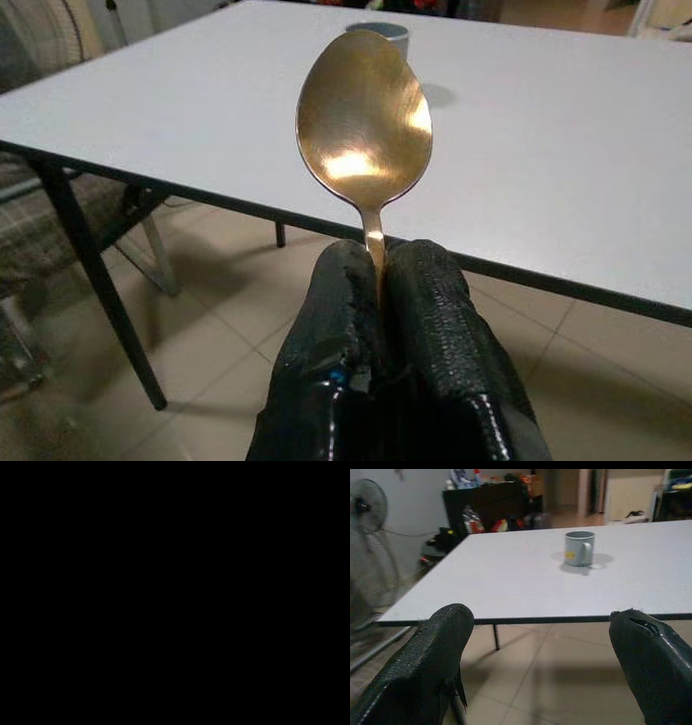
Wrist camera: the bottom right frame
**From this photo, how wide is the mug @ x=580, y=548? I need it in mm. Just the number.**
66

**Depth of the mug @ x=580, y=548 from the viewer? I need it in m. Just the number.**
0.499

